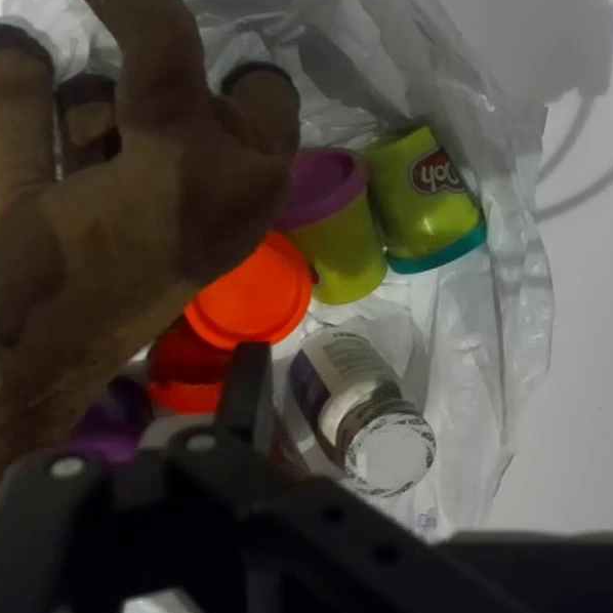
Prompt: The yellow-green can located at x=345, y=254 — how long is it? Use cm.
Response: 6.8 cm

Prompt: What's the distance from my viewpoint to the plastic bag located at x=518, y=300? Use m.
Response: 0.321 m

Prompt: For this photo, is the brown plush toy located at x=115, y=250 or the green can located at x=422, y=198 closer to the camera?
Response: the brown plush toy

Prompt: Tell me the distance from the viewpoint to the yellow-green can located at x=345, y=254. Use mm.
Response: 312 mm

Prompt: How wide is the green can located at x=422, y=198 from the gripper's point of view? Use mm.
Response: 41 mm

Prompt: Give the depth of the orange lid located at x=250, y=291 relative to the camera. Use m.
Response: 0.291 m

